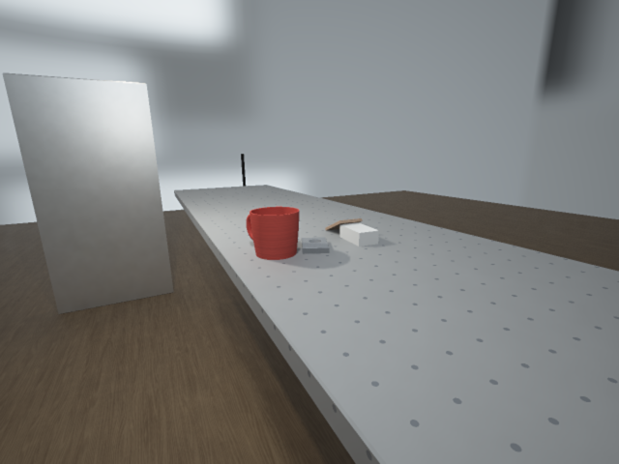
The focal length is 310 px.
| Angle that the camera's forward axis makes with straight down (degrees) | 76 |
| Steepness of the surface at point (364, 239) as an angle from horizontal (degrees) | 90 |
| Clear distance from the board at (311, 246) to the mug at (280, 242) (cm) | 0.9 |
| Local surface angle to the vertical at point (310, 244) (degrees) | 87 |
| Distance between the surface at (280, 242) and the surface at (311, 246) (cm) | 7.4 |
